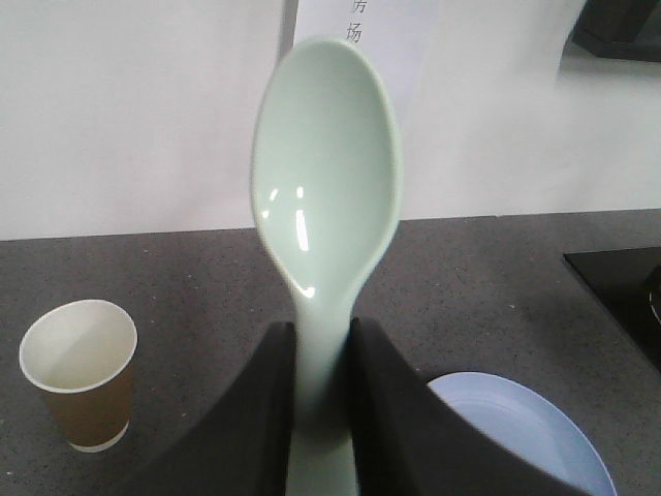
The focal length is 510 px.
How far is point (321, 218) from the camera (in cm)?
12.6
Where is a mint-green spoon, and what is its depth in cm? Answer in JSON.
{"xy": [326, 157], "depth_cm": 13.0}
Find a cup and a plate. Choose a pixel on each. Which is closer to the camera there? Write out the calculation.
Cup: pixel (76, 351), depth ≈ 46.8 cm
Plate: pixel (522, 421), depth ≈ 56.2 cm
Compare the depths: 46.8 < 56.2
Closer: cup
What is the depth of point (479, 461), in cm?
6.5
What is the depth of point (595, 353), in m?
0.669
